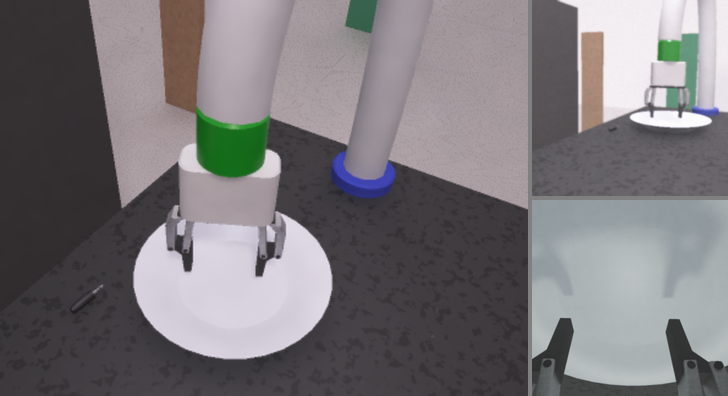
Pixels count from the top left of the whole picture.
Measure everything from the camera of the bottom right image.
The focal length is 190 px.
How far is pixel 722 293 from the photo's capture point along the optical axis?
0.478 feet

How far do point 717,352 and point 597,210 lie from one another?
6.14 inches

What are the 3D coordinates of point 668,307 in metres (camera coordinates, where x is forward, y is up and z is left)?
(0.158, -0.008, -0.031)

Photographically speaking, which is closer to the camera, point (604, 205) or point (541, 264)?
point (604, 205)

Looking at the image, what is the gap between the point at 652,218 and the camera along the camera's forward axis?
10.7 centimetres

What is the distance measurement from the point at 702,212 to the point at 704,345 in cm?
12.2

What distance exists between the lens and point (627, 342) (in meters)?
0.190

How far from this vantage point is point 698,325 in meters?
0.172

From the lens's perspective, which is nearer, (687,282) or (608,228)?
(608,228)

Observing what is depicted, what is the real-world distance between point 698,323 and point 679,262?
6.8 cm

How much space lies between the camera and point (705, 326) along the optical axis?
0.171m

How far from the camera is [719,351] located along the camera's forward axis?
0.177 m

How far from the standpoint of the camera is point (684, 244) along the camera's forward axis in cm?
12.1

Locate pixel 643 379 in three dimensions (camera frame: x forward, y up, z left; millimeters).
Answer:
(205, -86, -14)

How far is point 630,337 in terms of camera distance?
7.26 inches

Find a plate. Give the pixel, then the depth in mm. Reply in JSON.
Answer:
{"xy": [623, 281], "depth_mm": 139}

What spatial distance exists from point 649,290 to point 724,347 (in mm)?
89
